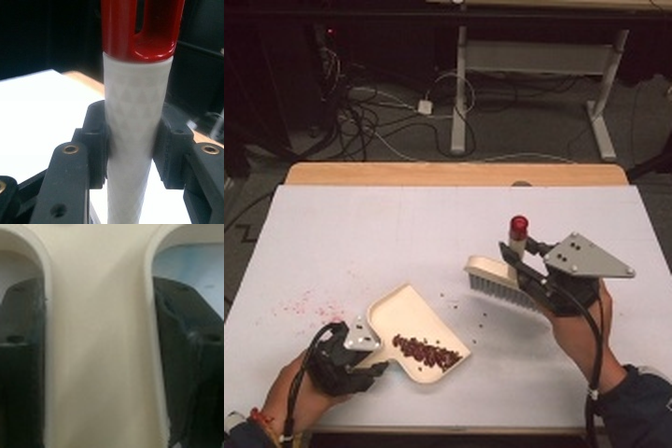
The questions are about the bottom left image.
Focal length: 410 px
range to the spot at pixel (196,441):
8.5 cm
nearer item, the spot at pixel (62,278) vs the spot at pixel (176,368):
the spot at pixel (176,368)
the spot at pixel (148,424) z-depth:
9.9 cm
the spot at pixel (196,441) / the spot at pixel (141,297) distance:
3.7 cm
